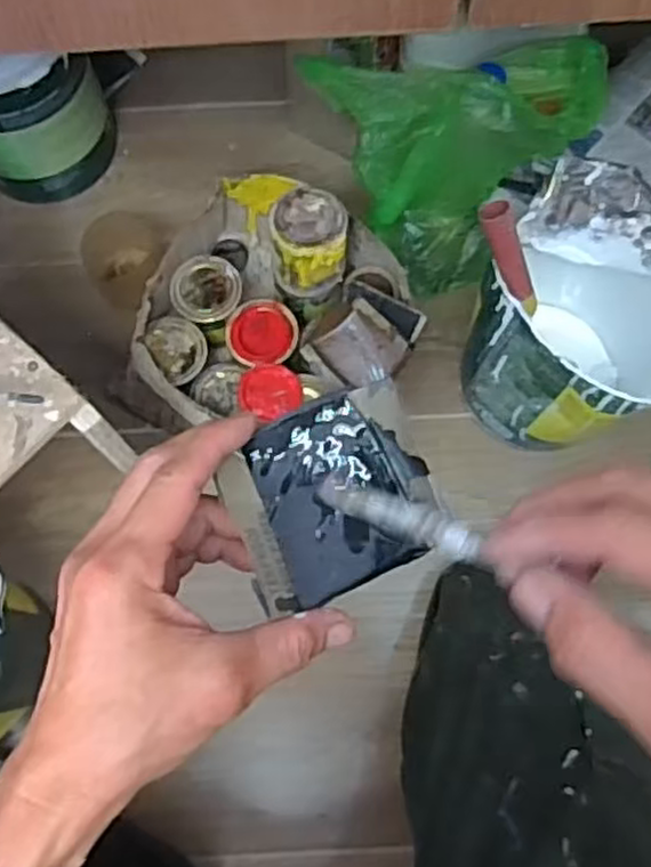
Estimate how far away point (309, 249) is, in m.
0.778
